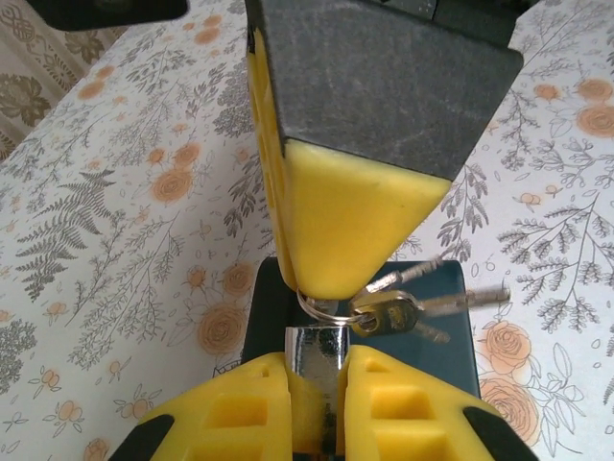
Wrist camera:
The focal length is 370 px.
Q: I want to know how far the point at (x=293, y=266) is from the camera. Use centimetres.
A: 8.9 cm
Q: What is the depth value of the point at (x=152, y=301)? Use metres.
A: 0.312 m
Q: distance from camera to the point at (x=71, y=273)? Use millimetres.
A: 348 mm
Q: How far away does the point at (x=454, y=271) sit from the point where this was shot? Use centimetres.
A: 13.3 cm
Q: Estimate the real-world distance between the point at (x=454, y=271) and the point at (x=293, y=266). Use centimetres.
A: 7.1 cm
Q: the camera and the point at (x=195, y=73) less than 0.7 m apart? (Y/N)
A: Y
